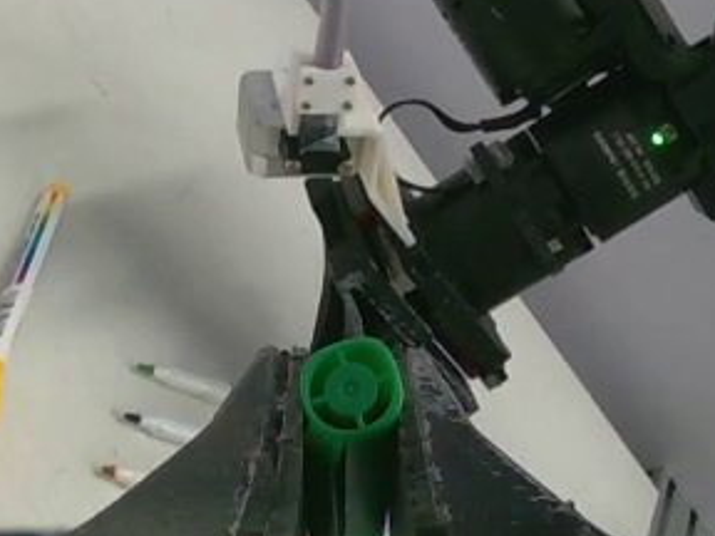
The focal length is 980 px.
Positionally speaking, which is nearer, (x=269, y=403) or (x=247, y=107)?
(x=269, y=403)

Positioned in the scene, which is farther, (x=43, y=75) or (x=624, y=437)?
(x=624, y=437)

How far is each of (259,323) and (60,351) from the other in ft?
0.41

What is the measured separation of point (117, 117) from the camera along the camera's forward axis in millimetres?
480

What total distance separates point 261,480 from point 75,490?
27.4cm

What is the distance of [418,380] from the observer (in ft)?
0.41

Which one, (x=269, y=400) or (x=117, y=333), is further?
(x=117, y=333)

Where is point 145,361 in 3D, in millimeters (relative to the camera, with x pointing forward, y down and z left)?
(404, 39, 88)

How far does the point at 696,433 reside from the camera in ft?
2.47

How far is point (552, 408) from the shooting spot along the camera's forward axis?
0.67 metres

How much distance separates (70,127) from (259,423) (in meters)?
0.37

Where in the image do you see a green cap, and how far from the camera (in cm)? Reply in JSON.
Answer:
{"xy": [346, 455], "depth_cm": 11.8}

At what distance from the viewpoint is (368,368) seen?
124 millimetres

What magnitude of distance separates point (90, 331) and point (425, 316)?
13.4cm

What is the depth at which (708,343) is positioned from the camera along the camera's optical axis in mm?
730

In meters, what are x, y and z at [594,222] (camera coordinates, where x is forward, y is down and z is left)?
(0.375, -0.018, -0.091)

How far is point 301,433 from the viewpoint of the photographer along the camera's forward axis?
10.9 cm

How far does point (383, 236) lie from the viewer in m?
0.36
